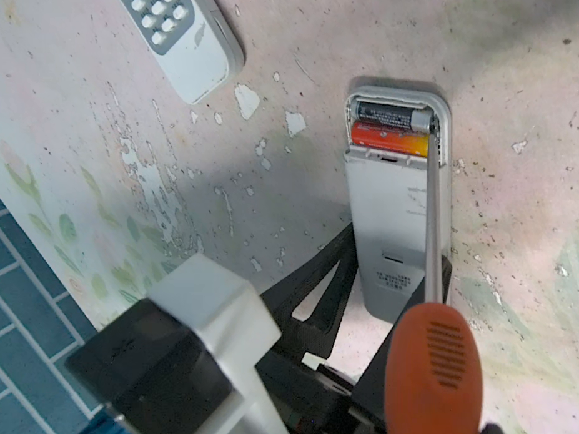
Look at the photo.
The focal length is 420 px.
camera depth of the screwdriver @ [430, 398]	0.078 m
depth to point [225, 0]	0.245 m
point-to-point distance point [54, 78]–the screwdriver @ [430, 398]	0.411 m
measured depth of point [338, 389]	0.190 m
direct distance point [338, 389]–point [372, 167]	0.097 m
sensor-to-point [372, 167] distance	0.208 m
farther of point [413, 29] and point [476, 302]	point [476, 302]
